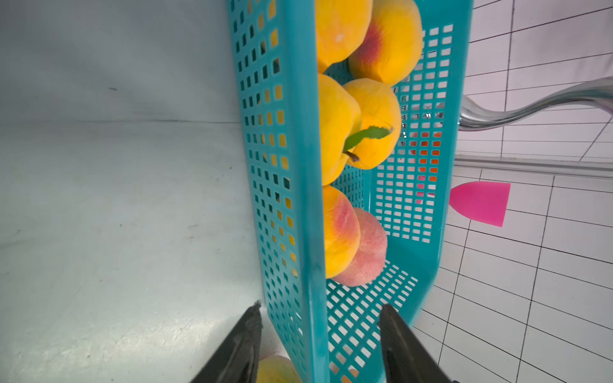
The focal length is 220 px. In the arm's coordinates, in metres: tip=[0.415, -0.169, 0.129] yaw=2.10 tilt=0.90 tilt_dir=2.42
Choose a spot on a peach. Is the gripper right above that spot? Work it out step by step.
Peach: at (367, 265)
Spot straight below the gripper: (295, 301)
Offset right in the image ≈ 0.120 m
Offset up in the image ≈ -0.043 m (as if seen from straight overhead; perspective puts the point's pixel above the landing spot)
Image right, in the arm's axes = (cos(yaw), sin(yaw)) = (cos(2.10), sin(2.10)) = (-0.505, 0.863)
Image up, in the arm's axes = (-sin(yaw), cos(yaw)) = (-0.863, -0.505)
Move = offset right × image right + offset up × image up = 0.120 × (-0.505, 0.863) + (-0.043) × (-0.863, -0.505) = (-0.023, 0.125) m
New position = tip + move = (0.415, -0.169) + (-0.023, 0.125) = (0.392, -0.044) m
Distance to move = √((-0.023)² + 0.125²) = 0.127 m
Lined up (within 0.02 m)? 0.127 ≥ 0.02, so no
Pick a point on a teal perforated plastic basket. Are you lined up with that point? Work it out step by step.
Teal perforated plastic basket: at (324, 315)
Spot straight below the gripper: (295, 301)
Offset right in the image ≈ 0.014 m
Offset up in the image ≈ -0.013 m
Image right, in the arm's axes = (cos(yaw), sin(yaw)) = (cos(2.10), sin(2.10)) = (-0.505, 0.863)
Image up, in the arm's axes = (-sin(yaw), cos(yaw)) = (-0.863, -0.505)
Move = offset right × image right + offset up × image up = 0.014 × (-0.505, 0.863) + (-0.013) × (-0.863, -0.505) = (0.004, 0.019) m
New position = tip + move = (0.415, -0.169) + (0.004, 0.019) = (0.419, -0.150) m
Distance to move = √(0.004² + 0.019²) = 0.019 m
Lined up (within 0.02 m)? 0.019 < 0.02, so yes
